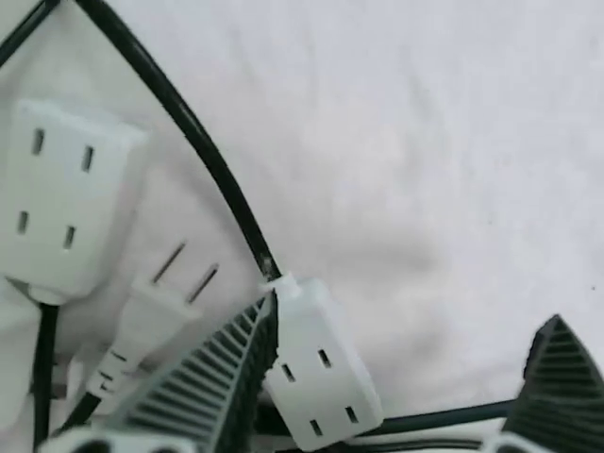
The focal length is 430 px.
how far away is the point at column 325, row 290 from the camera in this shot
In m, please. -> About 0.13 m
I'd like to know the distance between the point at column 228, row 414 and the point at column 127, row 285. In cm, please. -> About 6 cm
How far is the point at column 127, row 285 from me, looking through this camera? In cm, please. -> About 13 cm
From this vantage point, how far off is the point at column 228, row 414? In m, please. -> About 0.09 m
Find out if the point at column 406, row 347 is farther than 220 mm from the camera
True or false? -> False
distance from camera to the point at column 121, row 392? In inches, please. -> About 5 in
